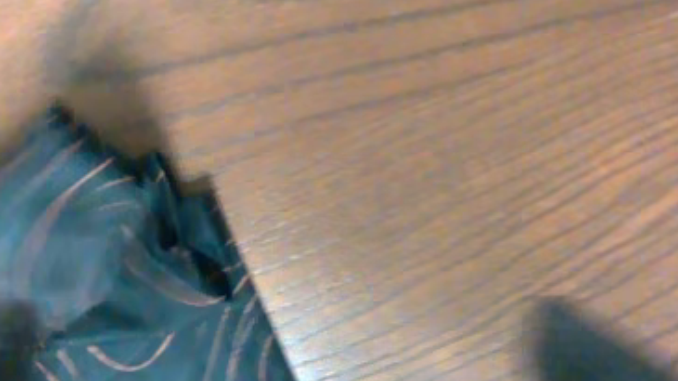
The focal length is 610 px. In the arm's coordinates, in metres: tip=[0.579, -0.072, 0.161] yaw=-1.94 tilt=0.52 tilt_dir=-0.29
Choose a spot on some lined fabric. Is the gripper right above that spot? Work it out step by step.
Lined fabric: pixel (75, 251)
Going straight down, the gripper lands at: (296, 242)
Error right in the picture: about -0.093 m
Error up in the picture: about -0.005 m
Picture right, in the arm's axes = (cos(yaw), sin(yaw)) = (cos(-1.94), sin(-1.94)) = (-0.361, -0.933)
Picture up, in the arm's axes = (-sin(yaw), cos(yaw)) = (0.933, -0.361)
Move = error right * picture right + error up * picture up = -0.093 * (-0.361, -0.933) + (-0.005) * (0.933, -0.361) = (0.029, 0.089) m
New position = tip + move = (0.579, -0.072) + (0.029, 0.089) = (0.608, 0.017) m
Length of the move = sqrt(0.029^2 + 0.089^2) = 0.094 m
Lined up (within 0.02 m)? 0.094 >= 0.02, so no
